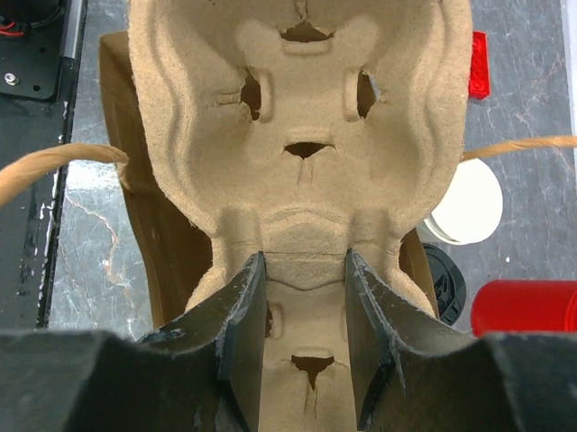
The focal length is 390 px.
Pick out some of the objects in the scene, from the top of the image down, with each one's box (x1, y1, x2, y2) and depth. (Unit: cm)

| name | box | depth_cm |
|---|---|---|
| white round lid | [428, 159, 503, 244] | 38.1 |
| black plastic lid | [423, 243, 466, 325] | 37.1 |

